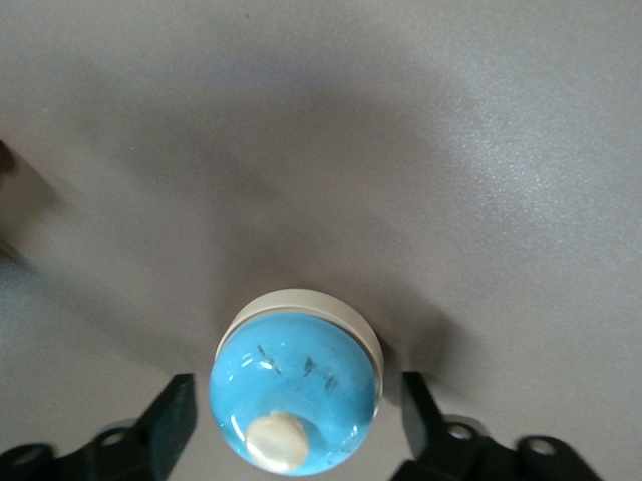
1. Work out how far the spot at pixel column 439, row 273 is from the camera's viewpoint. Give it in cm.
It's about 13.5 cm away.
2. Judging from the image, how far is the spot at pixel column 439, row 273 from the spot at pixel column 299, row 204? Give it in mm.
It comes to 54 mm.
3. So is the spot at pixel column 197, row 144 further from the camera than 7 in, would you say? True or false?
false
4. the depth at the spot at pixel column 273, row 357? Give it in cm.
Its depth is about 11.7 cm.
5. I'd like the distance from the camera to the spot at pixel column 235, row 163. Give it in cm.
Looks like 13.3 cm.
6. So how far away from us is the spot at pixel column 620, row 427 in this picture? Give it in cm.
The spot at pixel column 620, row 427 sits about 14.3 cm away.
